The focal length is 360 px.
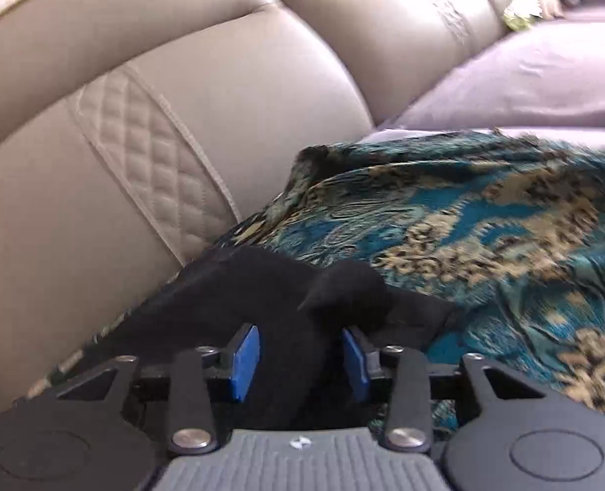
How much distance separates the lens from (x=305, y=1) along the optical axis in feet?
1.750

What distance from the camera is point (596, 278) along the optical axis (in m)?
0.123

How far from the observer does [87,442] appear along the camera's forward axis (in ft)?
0.163

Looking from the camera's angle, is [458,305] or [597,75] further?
[597,75]

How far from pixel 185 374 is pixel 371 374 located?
46 mm

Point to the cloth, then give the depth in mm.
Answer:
[528,249], 161 mm

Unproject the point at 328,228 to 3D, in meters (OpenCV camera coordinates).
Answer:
(0.019, -0.013, 0.270)

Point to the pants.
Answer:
(285, 304)

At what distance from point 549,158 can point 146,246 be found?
374 millimetres

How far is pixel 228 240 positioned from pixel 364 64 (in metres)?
0.395

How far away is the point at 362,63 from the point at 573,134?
379mm

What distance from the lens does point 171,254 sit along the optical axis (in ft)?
1.256

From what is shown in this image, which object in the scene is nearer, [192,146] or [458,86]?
[192,146]

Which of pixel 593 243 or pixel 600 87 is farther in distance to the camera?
pixel 600 87

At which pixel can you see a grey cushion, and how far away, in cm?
(553, 75), 38.4 cm

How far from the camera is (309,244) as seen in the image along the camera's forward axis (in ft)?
0.859

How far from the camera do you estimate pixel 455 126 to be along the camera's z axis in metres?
0.443

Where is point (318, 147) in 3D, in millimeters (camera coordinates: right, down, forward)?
(16, -95, 350)

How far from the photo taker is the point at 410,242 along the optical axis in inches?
8.37

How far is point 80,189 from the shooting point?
0.335 meters
